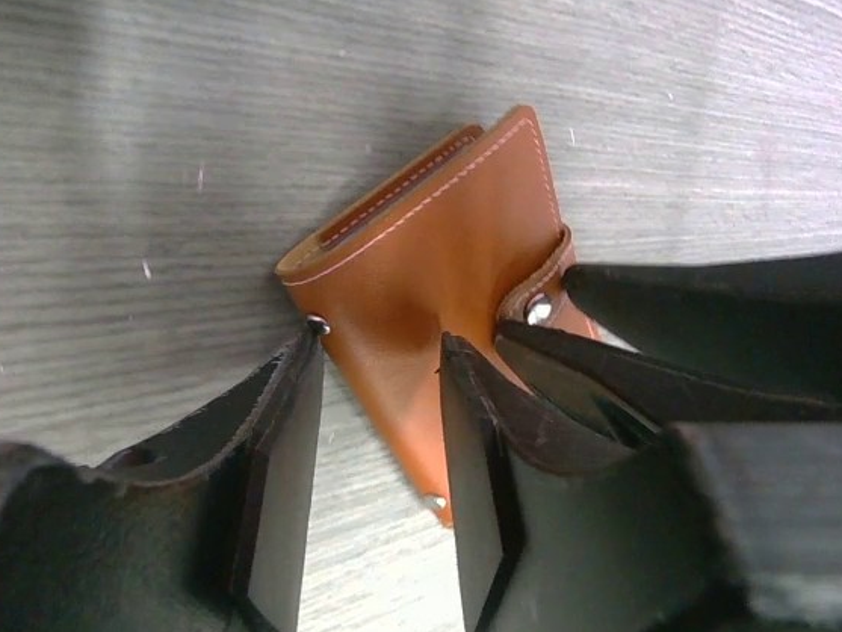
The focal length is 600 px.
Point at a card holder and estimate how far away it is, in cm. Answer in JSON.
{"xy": [458, 245], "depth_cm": 15.3}
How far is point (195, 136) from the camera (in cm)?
12.6
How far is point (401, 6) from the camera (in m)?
0.147
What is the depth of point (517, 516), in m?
0.065
